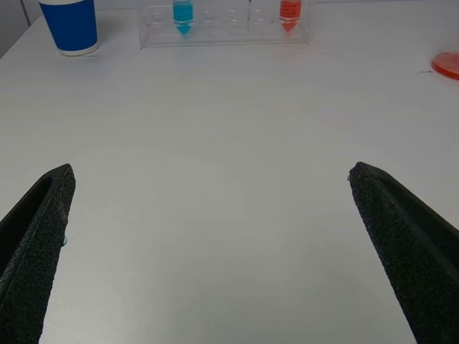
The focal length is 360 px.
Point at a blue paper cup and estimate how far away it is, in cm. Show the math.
Location: (76, 8)
Opposite edges: (47, 22), (95, 18)
Span in the image = √((95 − 47)² + (22 − 18)²) = 48 px
Actual span ≈ 6.3 cm
Distance = focal length × actual span / span in the image = 360 × 6.3 / 48 = 47.2 cm
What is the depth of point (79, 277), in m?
0.24
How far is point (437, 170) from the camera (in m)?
0.30
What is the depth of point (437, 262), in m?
0.08
